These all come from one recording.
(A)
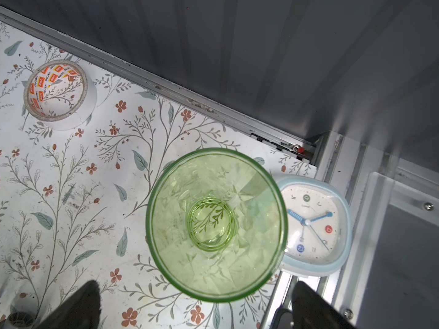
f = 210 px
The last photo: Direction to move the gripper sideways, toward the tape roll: left.
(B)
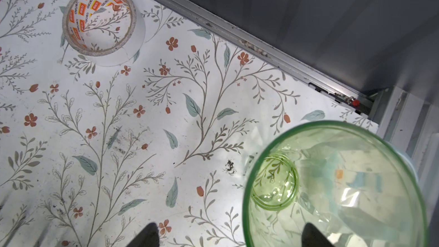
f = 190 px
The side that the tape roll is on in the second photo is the left.
